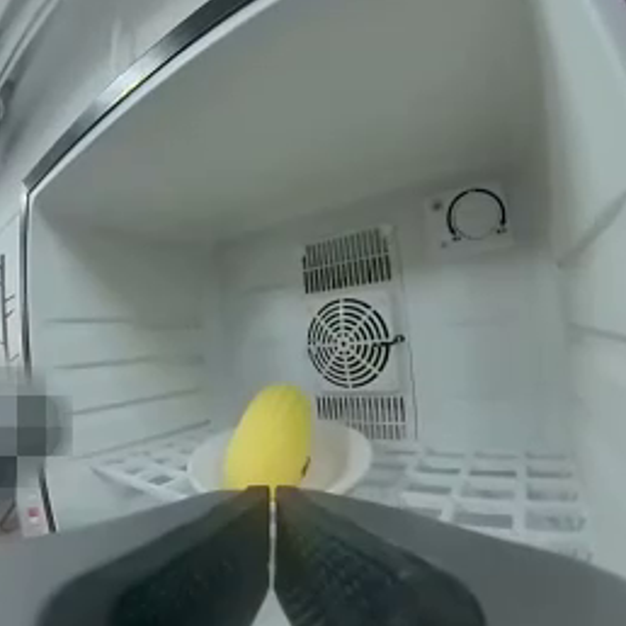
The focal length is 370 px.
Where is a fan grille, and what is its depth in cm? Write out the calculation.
Pixel: (353, 338)
Edge pixels: (328, 383), (367, 304)
Span in the image = sqrt((367 - 328)^2 + (383 - 304)^2) = 88 px
Actual span: about 8.0 cm
Distance = focal length * actual span / span in the image = 370 * 8.0 / 88 = 33.6 cm
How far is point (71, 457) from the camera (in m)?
0.281
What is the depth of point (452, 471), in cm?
20.9
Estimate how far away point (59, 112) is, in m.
1.917
